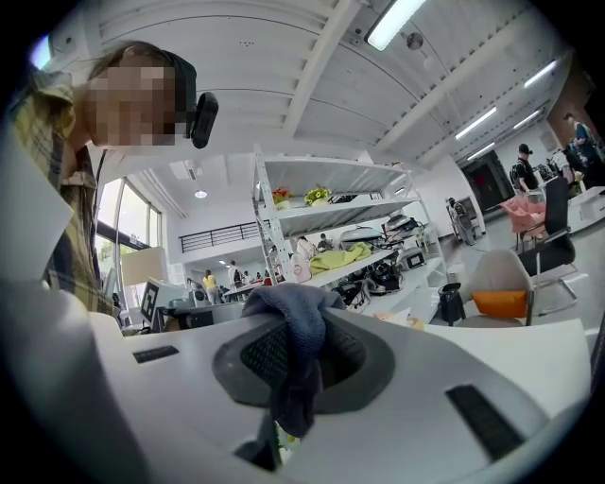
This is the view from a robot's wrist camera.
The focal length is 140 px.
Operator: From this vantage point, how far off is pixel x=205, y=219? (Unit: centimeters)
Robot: 621
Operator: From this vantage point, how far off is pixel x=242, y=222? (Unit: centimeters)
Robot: 695
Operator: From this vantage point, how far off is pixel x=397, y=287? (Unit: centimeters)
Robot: 102
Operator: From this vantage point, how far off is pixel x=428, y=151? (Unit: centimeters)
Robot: 294
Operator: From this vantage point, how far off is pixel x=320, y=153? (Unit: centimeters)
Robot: 201
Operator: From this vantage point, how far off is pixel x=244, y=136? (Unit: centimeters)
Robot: 146
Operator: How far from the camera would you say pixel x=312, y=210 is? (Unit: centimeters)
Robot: 89
